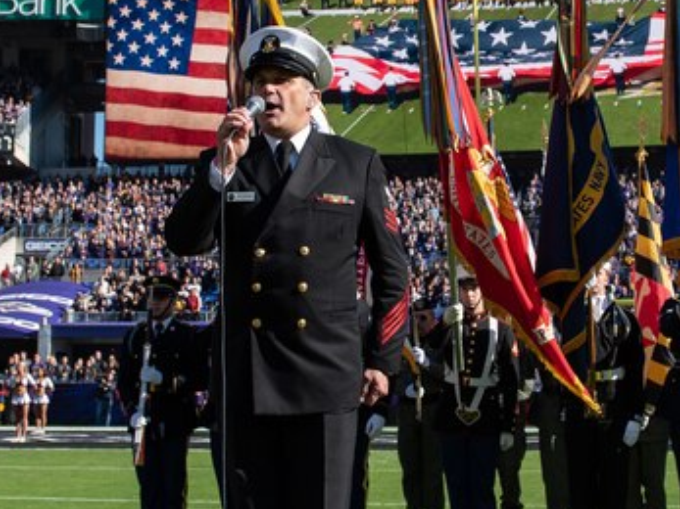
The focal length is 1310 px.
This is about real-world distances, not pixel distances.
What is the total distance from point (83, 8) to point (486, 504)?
48.1 m

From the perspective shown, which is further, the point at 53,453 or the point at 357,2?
the point at 357,2

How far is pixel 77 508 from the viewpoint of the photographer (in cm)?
1510

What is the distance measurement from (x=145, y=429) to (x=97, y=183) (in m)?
45.0

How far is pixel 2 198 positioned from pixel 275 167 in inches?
1899

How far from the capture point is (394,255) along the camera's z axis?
5.01m

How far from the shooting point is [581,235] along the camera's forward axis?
10.6 meters

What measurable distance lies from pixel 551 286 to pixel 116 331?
29400 millimetres

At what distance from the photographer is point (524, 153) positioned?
47.7 m

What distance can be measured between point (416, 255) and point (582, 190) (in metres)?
28.1

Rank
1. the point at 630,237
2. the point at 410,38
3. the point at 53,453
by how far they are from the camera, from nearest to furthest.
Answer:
the point at 53,453 < the point at 630,237 < the point at 410,38

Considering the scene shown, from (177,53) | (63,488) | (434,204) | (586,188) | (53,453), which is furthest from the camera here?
(434,204)

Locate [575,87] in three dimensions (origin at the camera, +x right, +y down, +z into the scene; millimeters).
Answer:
(1995, -1421, 11037)

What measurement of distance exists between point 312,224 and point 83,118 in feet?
183

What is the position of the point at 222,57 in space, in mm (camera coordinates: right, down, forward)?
(-1259, -2120, 14232)

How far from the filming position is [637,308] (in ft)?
41.8

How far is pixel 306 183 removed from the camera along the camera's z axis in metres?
4.75

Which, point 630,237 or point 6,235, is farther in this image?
point 6,235

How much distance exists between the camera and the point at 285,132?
4.83 meters

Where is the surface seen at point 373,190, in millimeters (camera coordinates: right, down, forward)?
(127, -239, 4931)

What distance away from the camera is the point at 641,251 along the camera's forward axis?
12.8 meters

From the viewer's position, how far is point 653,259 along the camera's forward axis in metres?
13.0

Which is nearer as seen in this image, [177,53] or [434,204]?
[177,53]
